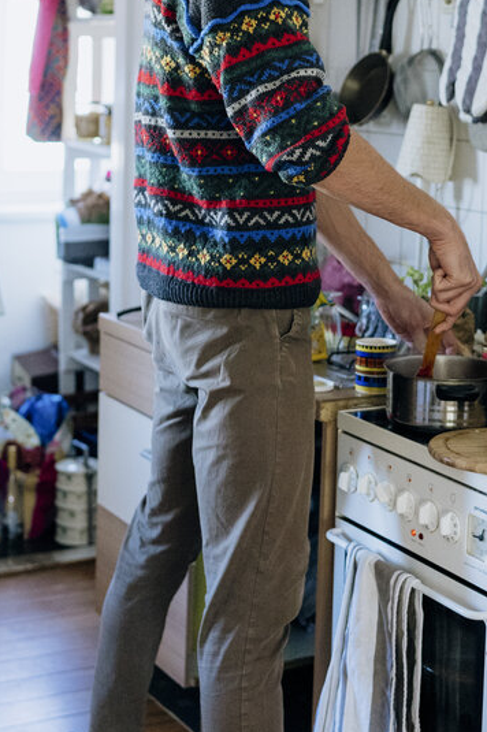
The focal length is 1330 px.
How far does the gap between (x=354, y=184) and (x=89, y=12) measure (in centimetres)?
256

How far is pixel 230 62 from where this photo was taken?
1.75m

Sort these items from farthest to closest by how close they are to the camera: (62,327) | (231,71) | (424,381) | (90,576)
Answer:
1. (62,327)
2. (90,576)
3. (424,381)
4. (231,71)

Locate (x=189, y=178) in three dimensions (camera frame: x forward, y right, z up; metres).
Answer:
(1.96, -0.08, 0.28)

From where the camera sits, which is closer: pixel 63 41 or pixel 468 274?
pixel 468 274

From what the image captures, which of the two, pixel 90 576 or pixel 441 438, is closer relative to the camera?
pixel 441 438

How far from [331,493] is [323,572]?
137mm

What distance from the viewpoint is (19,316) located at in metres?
5.14

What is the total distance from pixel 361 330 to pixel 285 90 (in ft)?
3.42

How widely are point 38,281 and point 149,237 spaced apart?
3171 mm

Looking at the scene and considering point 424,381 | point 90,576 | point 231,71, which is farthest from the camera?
point 90,576

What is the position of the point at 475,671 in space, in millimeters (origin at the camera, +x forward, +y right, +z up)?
(1930, 336, -441)

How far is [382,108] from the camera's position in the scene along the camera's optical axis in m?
3.08

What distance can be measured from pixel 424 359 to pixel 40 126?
2688mm

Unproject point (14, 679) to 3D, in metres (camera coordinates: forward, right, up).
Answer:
(3.11, -0.52, -0.72)

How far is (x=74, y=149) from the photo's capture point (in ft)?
14.5

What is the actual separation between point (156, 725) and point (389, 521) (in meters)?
1.01

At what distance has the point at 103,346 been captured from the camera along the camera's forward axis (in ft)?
10.5

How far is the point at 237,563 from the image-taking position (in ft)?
6.48

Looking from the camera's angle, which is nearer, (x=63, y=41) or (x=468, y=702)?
(x=468, y=702)

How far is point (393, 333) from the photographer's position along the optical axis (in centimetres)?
253

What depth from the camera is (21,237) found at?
5.14 meters

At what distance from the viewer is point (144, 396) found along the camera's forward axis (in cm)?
296
